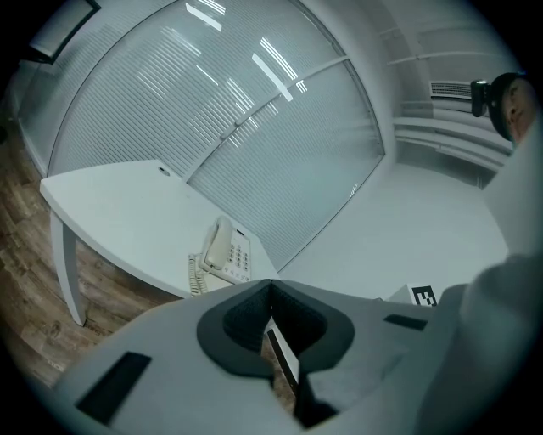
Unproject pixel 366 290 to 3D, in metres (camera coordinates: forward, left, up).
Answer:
(0.777, -0.738, -0.565)

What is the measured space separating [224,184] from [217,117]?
1.248 feet

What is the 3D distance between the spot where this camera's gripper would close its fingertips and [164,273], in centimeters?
22.1

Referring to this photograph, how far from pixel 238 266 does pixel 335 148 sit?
1059 mm

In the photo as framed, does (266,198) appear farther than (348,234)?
No

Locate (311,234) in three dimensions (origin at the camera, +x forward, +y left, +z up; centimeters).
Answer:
(115.4, -37.5, -15.7)

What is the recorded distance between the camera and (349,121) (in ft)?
2.706

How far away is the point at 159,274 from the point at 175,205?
295 mm

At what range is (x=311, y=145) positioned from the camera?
2.669 ft

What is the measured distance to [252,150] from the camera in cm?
70.5

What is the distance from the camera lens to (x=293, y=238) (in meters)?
1.092

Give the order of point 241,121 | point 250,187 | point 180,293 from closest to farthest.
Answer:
point 180,293
point 241,121
point 250,187

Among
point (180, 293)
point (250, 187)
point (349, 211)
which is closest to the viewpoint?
point (180, 293)

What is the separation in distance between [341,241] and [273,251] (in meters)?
0.607

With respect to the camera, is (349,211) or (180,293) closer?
(180,293)

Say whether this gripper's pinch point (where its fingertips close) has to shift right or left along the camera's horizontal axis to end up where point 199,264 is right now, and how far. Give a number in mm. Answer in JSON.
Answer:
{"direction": "left", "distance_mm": 182}

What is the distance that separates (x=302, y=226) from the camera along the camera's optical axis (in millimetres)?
1074

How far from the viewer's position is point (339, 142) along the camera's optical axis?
2.862 feet

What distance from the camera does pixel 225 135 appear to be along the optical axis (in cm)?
58.9

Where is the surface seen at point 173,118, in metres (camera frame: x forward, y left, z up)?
(0.467, 0.509, 0.513)

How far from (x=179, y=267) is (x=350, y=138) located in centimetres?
134.7

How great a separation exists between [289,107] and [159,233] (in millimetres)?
919

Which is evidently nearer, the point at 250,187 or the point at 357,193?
the point at 250,187

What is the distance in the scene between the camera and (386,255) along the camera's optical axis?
2.630 feet

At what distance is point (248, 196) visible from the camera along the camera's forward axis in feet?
2.659

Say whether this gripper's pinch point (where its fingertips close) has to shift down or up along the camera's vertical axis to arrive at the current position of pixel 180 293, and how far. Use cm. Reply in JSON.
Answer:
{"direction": "down", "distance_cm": 8.7}

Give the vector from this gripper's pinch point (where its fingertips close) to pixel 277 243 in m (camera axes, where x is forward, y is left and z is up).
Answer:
(0.942, -0.045, -0.165)
